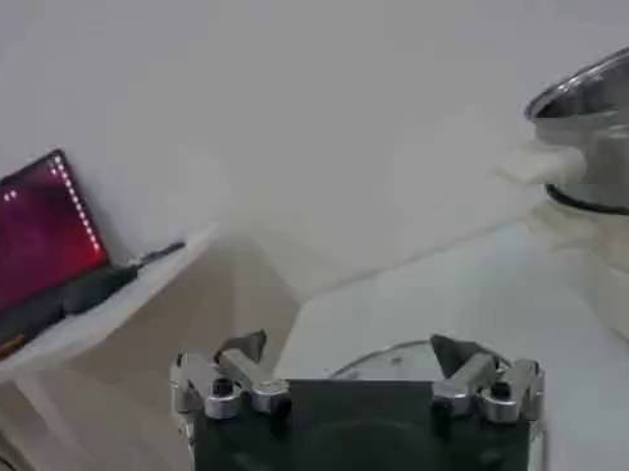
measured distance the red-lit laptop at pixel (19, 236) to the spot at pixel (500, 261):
941 millimeters
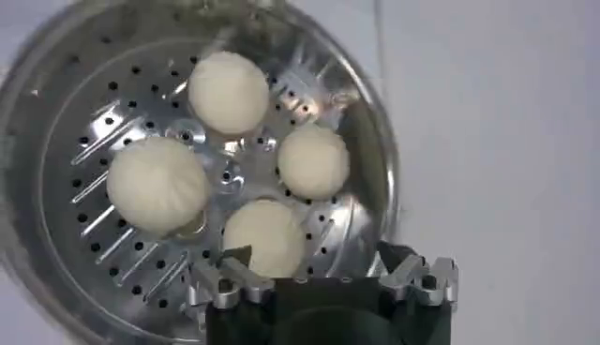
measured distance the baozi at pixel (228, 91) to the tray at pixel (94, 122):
116 millimeters
